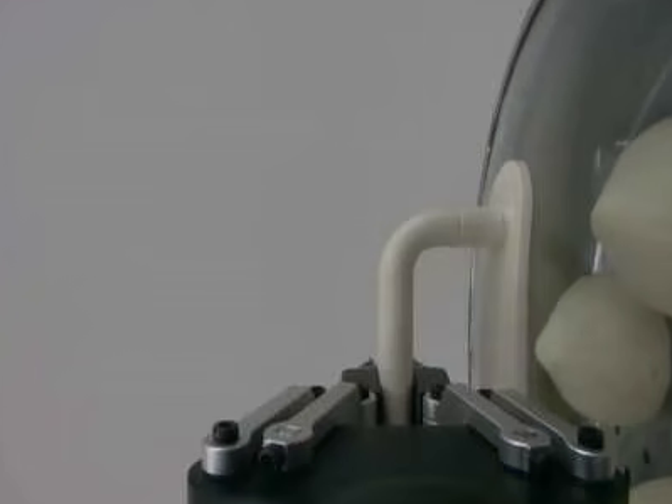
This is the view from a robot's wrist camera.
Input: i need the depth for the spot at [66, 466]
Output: 21.3 inches
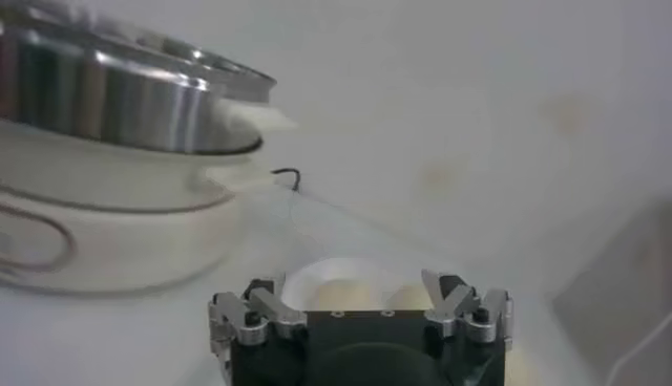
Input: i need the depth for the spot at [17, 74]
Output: 8.8 inches
